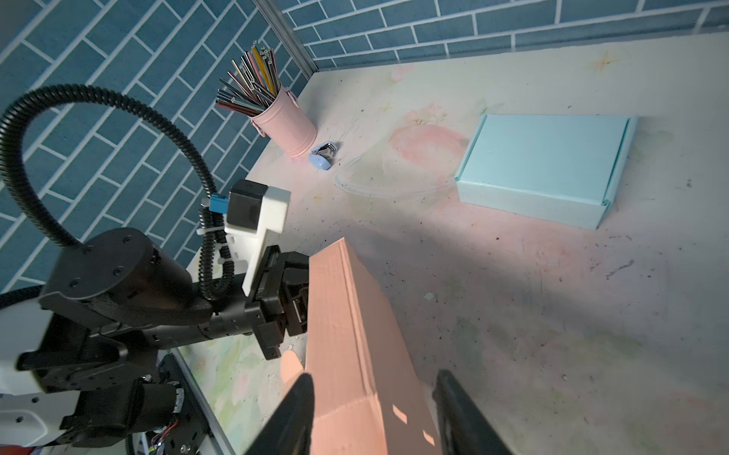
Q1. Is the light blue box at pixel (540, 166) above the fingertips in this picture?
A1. Yes

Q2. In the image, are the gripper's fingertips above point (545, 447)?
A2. Yes

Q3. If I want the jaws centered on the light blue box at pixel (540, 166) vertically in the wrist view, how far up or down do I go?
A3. Up: 26 mm

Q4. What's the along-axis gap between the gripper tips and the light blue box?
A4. 225 mm

